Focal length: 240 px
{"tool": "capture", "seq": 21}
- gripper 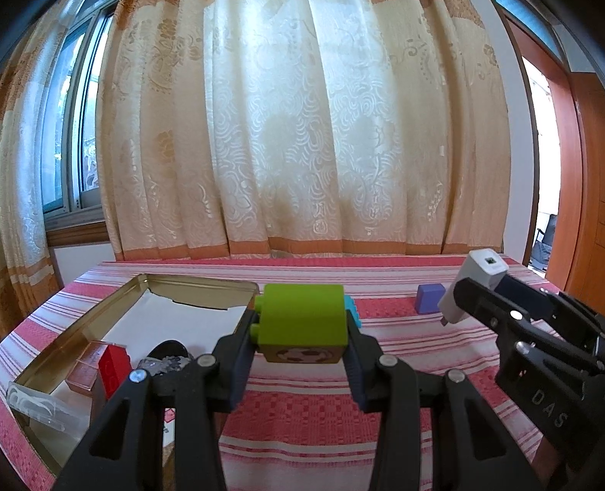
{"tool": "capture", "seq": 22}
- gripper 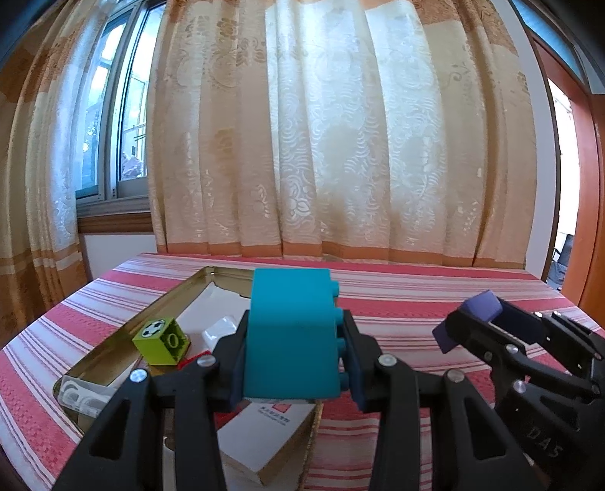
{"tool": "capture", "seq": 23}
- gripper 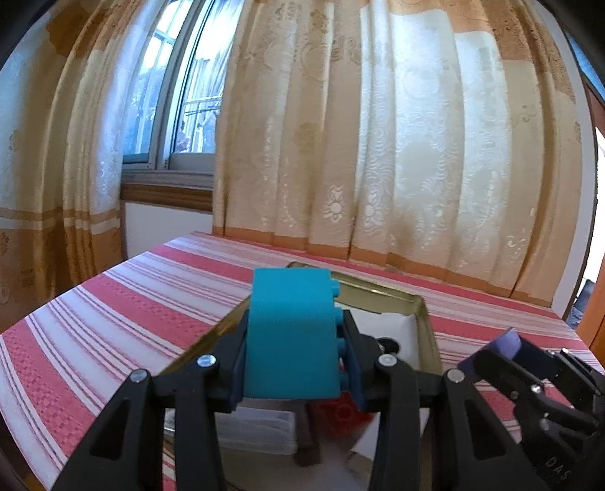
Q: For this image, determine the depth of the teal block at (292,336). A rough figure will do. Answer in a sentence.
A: The teal block at (292,336) appears at a camera distance of 9 cm.
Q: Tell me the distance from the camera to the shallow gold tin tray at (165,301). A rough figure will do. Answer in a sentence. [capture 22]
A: The range from the camera to the shallow gold tin tray at (165,301) is 24 cm.
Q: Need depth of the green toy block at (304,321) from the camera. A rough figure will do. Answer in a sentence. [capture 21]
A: Relative to the camera, the green toy block at (304,321) sits at a depth of 10 cm.
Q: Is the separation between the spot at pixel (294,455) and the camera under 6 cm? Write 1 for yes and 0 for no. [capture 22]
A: 0
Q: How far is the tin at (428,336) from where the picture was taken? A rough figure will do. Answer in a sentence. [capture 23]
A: Relative to the camera, the tin at (428,336) sits at a depth of 22 cm.
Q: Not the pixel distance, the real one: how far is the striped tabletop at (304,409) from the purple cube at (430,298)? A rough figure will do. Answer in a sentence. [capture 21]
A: The striped tabletop at (304,409) and the purple cube at (430,298) sit about 22 cm from each other.
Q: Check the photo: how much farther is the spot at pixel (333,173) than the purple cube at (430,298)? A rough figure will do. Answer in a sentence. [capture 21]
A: Measured from the camera, the spot at pixel (333,173) sits behind the purple cube at (430,298) by 16 cm.
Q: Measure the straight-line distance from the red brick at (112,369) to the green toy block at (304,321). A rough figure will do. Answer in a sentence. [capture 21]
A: As the crow flies, the red brick at (112,369) to the green toy block at (304,321) is 17 cm.
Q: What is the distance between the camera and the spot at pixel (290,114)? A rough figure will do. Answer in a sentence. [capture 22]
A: The camera's distance to the spot at pixel (290,114) comes out to 41 cm.
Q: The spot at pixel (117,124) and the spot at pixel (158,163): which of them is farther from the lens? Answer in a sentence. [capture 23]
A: Between the spot at pixel (158,163) and the spot at pixel (117,124), the one that lies farther from the camera is the spot at pixel (158,163).
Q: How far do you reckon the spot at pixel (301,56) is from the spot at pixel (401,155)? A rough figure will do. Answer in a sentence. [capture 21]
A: Taking depth into account, the spot at pixel (301,56) and the spot at pixel (401,155) are 29 cm apart.
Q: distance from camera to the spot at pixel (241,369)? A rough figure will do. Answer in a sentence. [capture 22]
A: The spot at pixel (241,369) appears at a camera distance of 8 cm.
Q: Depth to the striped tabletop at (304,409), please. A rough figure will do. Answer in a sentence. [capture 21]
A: Measured from the camera, the striped tabletop at (304,409) is 16 cm away.
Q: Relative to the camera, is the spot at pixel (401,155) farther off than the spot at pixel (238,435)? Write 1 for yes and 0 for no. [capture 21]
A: 1
